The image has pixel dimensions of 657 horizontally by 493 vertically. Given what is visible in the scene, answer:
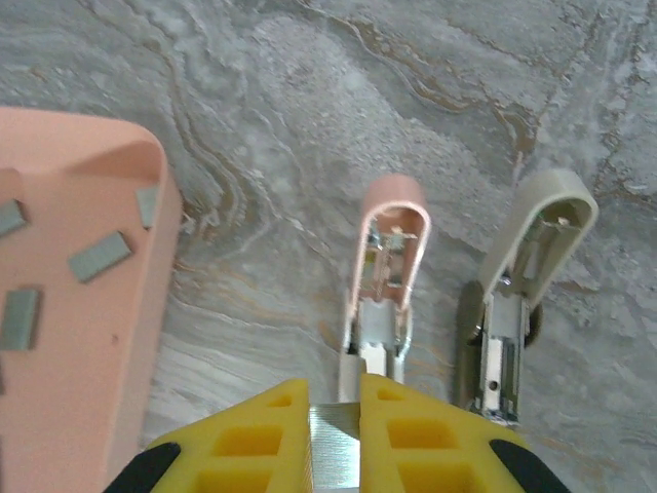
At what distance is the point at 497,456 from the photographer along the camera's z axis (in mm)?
59

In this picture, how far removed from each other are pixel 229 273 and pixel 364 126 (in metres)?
0.103

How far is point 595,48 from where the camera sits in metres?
0.231

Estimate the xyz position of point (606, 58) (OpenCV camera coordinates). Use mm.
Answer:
(160, -109, 229)

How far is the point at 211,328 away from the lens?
182mm

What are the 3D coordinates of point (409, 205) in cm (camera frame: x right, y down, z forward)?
(2.5, -1.3, 12.5)

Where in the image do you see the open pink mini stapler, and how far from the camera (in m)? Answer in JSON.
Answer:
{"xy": [384, 257], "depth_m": 0.146}

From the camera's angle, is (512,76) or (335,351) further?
(512,76)

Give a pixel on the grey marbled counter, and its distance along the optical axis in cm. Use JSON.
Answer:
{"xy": [307, 103], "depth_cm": 21.4}

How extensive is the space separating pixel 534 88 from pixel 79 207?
9.72 inches

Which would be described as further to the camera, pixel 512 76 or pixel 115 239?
pixel 512 76

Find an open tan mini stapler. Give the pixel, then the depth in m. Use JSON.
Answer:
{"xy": [538, 242], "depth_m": 0.149}

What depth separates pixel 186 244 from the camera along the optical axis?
0.191m

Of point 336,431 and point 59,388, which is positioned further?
point 59,388

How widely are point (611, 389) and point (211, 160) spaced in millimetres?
218

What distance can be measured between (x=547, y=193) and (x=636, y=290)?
10.7 cm

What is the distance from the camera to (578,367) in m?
0.183

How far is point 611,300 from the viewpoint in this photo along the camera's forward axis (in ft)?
0.629

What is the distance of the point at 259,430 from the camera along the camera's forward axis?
7.1 cm

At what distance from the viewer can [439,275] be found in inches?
7.56
